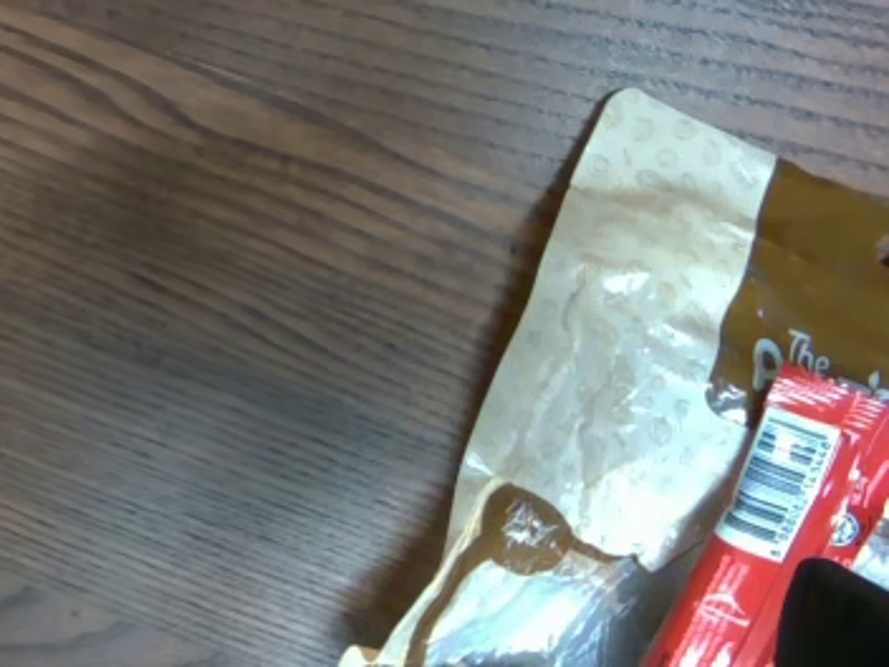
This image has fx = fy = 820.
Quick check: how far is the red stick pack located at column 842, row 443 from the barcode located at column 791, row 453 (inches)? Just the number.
0.4

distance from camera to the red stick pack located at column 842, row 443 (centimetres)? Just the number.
17.5

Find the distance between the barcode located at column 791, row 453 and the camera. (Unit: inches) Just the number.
7.0

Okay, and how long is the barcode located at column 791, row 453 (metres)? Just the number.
0.032

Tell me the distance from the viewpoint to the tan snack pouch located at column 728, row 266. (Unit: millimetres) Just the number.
193

